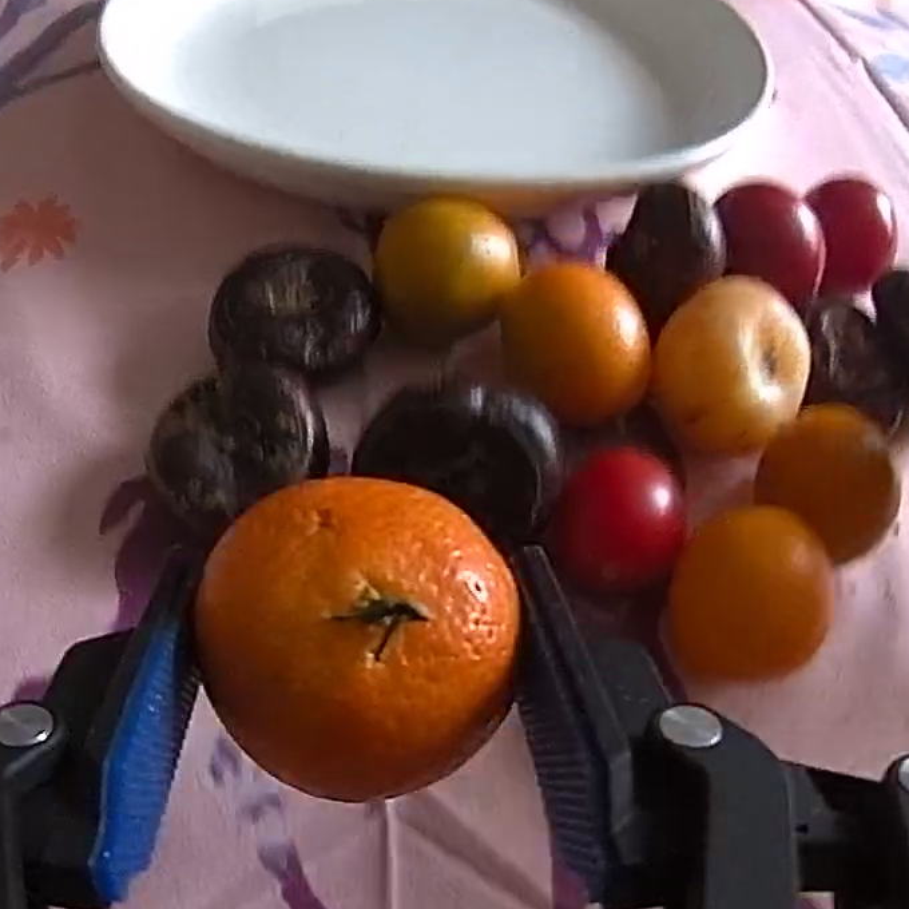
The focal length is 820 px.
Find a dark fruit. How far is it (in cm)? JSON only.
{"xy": [300, 312], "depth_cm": 20.0}
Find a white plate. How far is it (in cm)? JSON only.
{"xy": [381, 52], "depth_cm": 31.3}
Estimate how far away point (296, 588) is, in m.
0.095
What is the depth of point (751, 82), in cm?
25.8
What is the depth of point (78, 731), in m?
0.078
